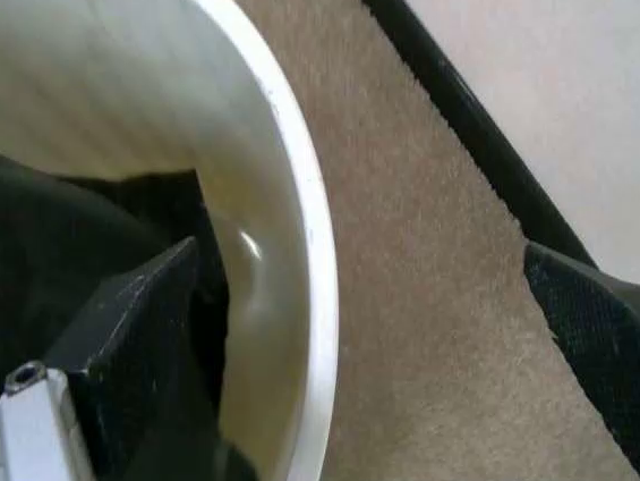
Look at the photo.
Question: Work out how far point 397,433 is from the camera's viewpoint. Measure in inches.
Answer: The camera is 15.3 inches from point 397,433.

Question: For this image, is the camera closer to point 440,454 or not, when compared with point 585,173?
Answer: no

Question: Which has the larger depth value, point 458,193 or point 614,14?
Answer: point 458,193

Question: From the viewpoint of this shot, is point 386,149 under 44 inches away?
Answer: yes

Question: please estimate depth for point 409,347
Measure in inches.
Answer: It's 15.9 inches away.

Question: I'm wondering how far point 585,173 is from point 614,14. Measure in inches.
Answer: Around 4.5 inches, point to point.

